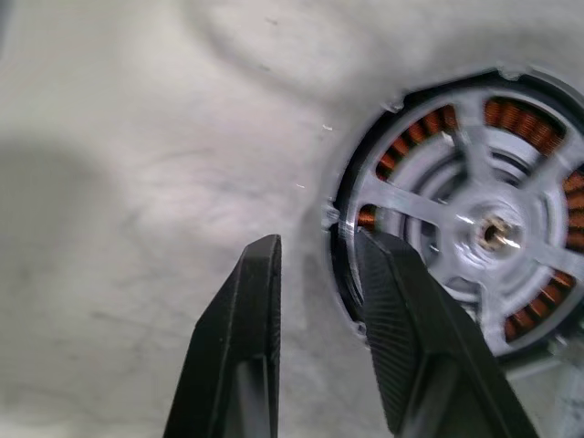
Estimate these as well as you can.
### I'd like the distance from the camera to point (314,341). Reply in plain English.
Seen from the camera, point (314,341) lies at a depth of 12.2 centimetres.

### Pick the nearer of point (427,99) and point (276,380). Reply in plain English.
In this photo, of point (427,99) and point (276,380), the one closer to the camera is point (276,380).

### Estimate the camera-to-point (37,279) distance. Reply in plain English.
The range from the camera to point (37,279) is 11.8 centimetres.

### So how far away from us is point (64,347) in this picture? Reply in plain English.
Point (64,347) is at a depth of 12.2 centimetres.

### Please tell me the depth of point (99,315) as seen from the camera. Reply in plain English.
The z-distance from the camera to point (99,315) is 12.3 centimetres.

